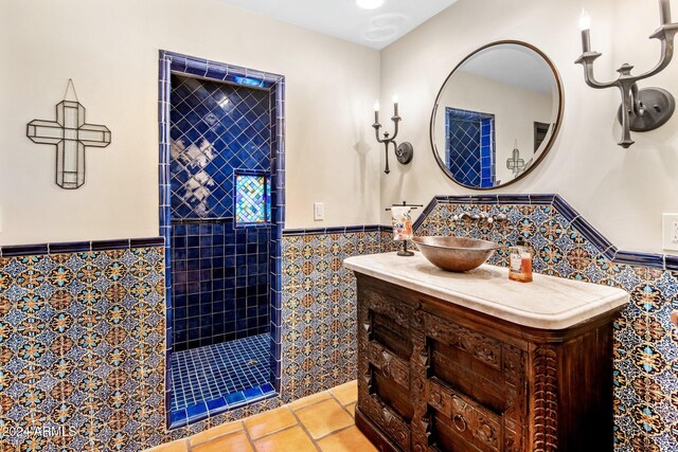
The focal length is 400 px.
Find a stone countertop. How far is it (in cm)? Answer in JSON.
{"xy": [496, 290], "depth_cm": 140.8}
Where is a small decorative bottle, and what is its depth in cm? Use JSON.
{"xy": [520, 263], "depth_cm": 153.7}
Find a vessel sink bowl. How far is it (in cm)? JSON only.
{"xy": [456, 252], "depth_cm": 160.2}
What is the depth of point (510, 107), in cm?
185.7
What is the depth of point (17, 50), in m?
1.638
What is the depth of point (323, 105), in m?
2.371
